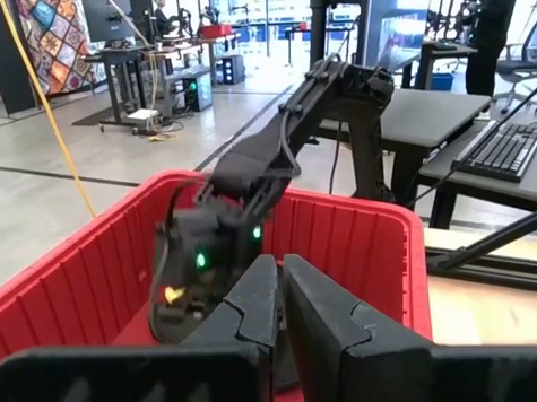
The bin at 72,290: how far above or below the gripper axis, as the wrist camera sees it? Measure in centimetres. Offset is 20.7 cm down.
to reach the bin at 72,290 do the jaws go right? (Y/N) N
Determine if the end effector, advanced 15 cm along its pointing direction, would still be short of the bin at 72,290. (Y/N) Y
